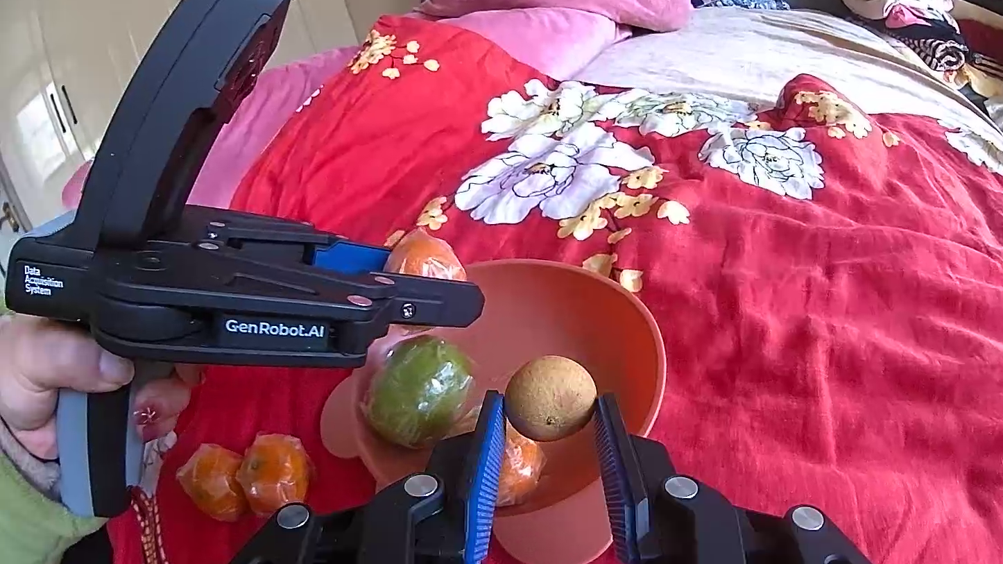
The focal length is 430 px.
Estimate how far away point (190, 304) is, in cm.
7.1
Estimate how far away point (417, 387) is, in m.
0.174
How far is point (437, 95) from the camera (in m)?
0.403
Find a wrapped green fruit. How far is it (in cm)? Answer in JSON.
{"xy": [419, 392], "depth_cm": 17.3}
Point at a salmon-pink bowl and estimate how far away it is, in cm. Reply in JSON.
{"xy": [624, 344], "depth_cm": 18.7}
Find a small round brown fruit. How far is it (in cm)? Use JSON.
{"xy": [551, 408], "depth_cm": 11.2}
